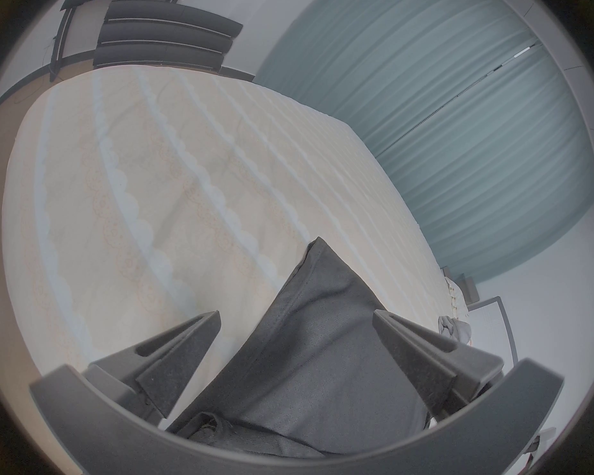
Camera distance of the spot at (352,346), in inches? Close to 6.9 inches.
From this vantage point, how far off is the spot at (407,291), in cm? Its depth is about 37.7 centimeters.
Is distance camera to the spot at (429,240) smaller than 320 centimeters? Yes.
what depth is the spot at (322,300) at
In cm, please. The depth is 17.9 centimeters.
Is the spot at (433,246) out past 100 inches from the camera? No.
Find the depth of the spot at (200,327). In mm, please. 72 millimeters, roughly.
